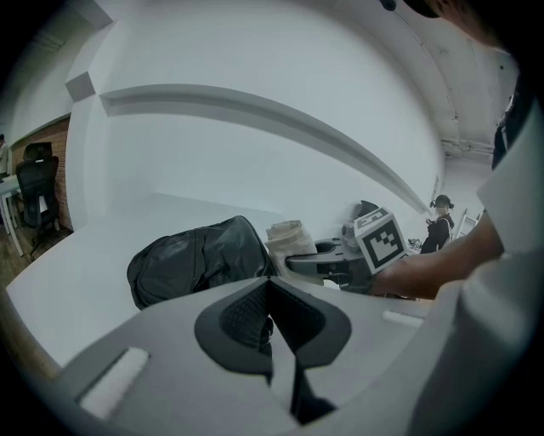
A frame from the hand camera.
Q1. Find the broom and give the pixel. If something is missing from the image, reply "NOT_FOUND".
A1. NOT_FOUND

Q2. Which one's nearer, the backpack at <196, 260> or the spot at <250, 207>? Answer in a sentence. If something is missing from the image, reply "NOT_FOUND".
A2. Comparing the backpack at <196, 260> with the spot at <250, 207>, the nearer to the camera is the backpack at <196, 260>.

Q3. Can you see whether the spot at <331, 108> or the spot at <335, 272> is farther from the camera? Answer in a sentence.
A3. Of the spot at <331, 108> and the spot at <335, 272>, the one with the larger depth is the spot at <331, 108>.

